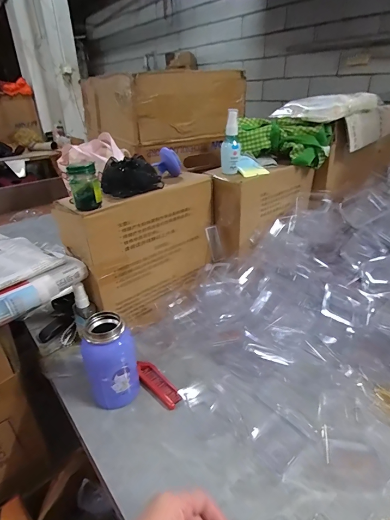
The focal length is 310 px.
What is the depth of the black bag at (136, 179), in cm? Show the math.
Edge pixels: (100, 183), (164, 183)
True span ≈ 11.2 cm
Apparent span = 164 - 100 = 64 px
Distance from the camera = focal length · true span / apparent span = 310 · 11.2 / 64 = 54.2 cm
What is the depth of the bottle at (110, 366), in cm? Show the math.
Edge pixels: (99, 311), (121, 407)
True span ≈ 14.9 cm
Apparent span = √((121 - 99)² + (407 - 311)²) = 98 px
Distance from the camera = focal length · true span / apparent span = 310 · 14.9 / 98 = 47.1 cm
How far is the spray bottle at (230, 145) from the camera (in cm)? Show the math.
Edge pixels: (230, 108), (230, 175)
True span ≈ 13.3 cm
Apparent span = 175 - 108 = 67 px
Distance from the camera = focal length · true span / apparent span = 310 · 13.3 / 67 = 61.5 cm
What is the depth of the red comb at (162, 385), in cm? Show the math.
Edge pixels: (137, 362), (178, 403)
True span ≈ 9.4 cm
Apparent span = √((178 - 137)² + (403 - 362)²) = 58 px
Distance from the camera = focal length · true span / apparent span = 310 · 9.4 / 58 = 50.2 cm
